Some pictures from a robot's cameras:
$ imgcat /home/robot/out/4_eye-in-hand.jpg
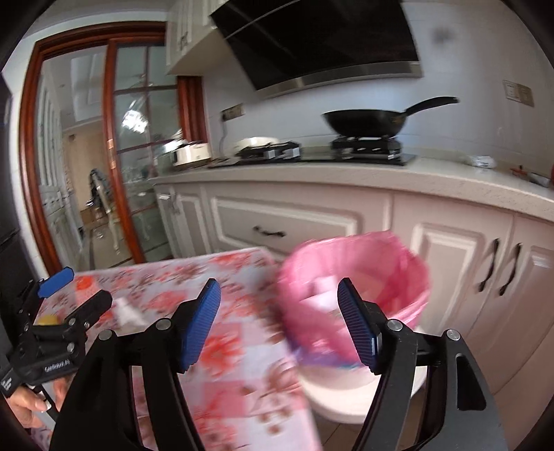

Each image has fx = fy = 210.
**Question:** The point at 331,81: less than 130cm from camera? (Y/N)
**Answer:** Y

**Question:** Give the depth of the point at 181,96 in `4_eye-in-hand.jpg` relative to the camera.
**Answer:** The camera is 144cm from the point at 181,96 in `4_eye-in-hand.jpg`.

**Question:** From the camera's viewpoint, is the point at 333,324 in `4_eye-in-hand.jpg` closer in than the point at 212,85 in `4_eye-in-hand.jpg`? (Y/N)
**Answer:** Y

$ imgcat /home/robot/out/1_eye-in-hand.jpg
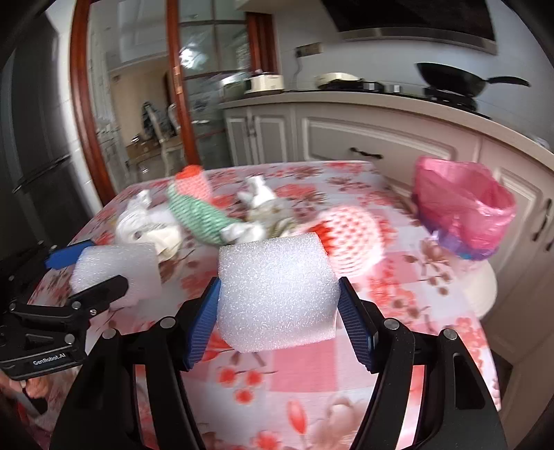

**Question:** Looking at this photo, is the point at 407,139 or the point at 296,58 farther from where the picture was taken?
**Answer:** The point at 296,58, by depth.

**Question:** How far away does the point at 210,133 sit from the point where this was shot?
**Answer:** Somewhere near 155cm.

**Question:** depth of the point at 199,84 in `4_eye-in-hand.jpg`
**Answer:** Somewhere near 146cm.

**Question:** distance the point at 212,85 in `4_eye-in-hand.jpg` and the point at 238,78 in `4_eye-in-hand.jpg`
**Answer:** The distance is about 34cm.

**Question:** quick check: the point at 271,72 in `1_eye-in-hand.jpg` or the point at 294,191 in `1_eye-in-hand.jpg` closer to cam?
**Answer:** The point at 294,191 in `1_eye-in-hand.jpg` is closer.

